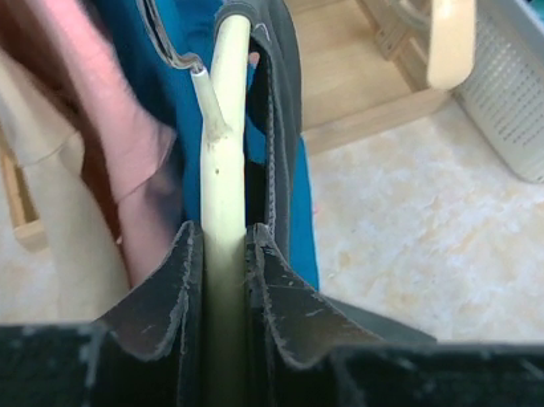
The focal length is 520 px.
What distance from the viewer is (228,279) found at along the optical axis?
128 mm

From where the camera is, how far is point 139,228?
0.309 meters

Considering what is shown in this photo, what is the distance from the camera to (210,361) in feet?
0.386

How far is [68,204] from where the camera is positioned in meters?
0.265

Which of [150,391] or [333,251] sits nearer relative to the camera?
[150,391]

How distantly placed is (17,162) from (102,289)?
4.33 inches

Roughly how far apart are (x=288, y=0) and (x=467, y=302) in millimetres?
468

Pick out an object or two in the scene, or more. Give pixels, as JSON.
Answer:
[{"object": "pink garment", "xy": [20, 11]}, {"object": "hanger", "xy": [226, 117]}]

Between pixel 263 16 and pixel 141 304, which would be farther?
pixel 263 16

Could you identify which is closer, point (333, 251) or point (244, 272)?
point (244, 272)

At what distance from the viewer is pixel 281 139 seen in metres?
0.201

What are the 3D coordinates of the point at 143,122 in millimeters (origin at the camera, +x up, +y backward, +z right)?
(41, -255, -64)

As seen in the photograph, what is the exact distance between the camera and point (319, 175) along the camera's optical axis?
26.78 inches

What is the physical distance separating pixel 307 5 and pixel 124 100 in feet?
1.922

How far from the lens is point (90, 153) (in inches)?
10.95

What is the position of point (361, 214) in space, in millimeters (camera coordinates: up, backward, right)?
(-12, -666, 111)

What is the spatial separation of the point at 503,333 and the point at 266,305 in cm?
61.6

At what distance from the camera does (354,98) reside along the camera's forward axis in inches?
28.54
